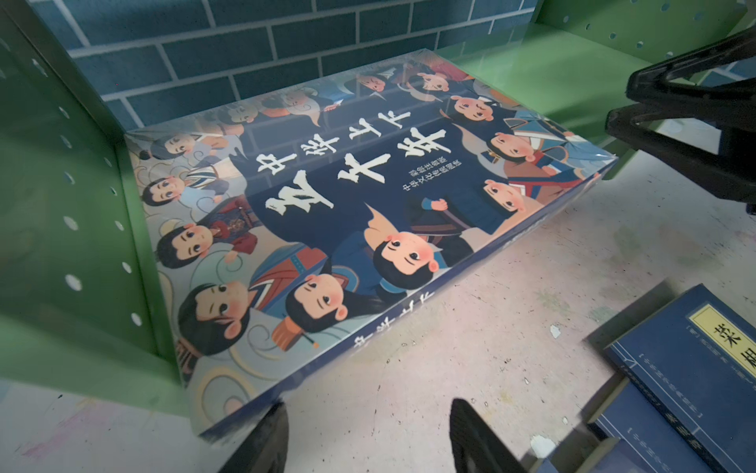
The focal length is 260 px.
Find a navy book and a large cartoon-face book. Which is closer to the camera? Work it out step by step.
Navy book: pixel (673, 340), depth: about 23.3 cm
Large cartoon-face book: pixel (329, 192), depth: about 14.1 cm
Compare the depths: 14.1 < 23.3
Closer: large cartoon-face book
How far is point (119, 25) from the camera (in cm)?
27.1
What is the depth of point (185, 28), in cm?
29.6
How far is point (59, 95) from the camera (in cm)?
15.3
